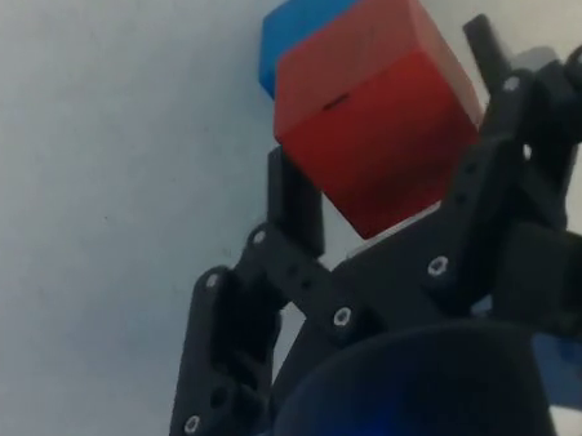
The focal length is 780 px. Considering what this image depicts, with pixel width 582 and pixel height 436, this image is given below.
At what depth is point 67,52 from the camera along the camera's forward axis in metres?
0.32

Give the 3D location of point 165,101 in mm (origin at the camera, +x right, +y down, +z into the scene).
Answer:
(-53, -49, 333)

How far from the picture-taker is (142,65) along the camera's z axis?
1.060 ft

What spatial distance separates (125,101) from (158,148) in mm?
26

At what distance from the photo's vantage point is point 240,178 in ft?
1.17

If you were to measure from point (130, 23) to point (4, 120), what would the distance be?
0.247ft

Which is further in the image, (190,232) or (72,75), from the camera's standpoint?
(190,232)

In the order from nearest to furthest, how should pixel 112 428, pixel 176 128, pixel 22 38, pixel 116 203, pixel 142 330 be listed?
pixel 22 38 < pixel 176 128 < pixel 116 203 < pixel 142 330 < pixel 112 428

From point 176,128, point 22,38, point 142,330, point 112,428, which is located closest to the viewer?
point 22,38

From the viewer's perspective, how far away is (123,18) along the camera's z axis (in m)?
0.31

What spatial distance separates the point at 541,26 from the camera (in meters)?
0.31

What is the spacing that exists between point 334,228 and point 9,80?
0.16 meters

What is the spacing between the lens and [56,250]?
1.267 feet

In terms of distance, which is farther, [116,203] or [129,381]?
[129,381]

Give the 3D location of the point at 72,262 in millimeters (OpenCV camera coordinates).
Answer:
(-108, 22, 391)

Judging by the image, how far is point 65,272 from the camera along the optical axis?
0.40m

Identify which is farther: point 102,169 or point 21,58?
point 102,169

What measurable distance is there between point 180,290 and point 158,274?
0.01 m

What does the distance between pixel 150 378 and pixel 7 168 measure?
151mm

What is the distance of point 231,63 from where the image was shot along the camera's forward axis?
1.055 ft

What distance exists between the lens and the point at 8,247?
38.6 centimetres

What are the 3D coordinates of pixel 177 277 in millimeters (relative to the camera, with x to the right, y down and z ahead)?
(-57, 30, 396)

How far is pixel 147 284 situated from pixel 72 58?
0.414 feet
